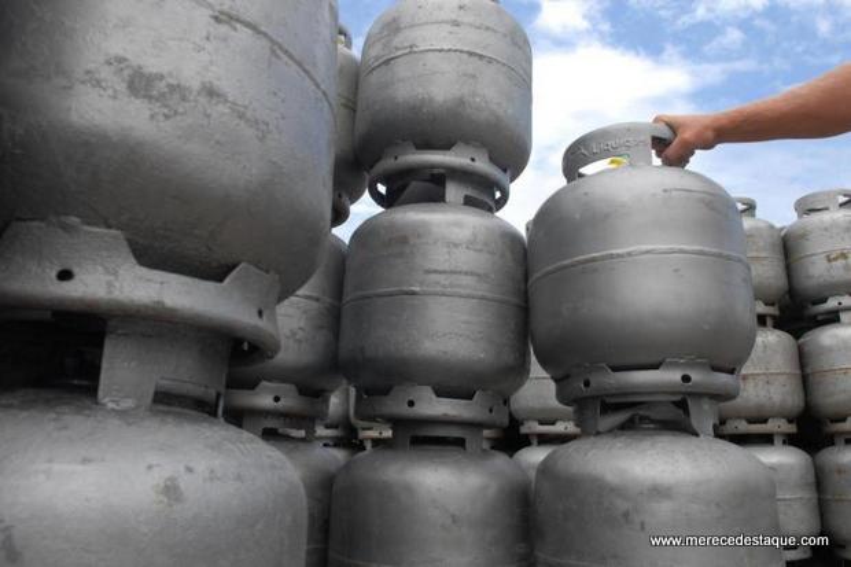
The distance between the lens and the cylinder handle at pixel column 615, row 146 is 1.56 metres.
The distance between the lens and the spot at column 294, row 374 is 1.62 metres.
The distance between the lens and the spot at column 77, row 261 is 0.94 metres.
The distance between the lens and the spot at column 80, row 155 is 0.93 metres.
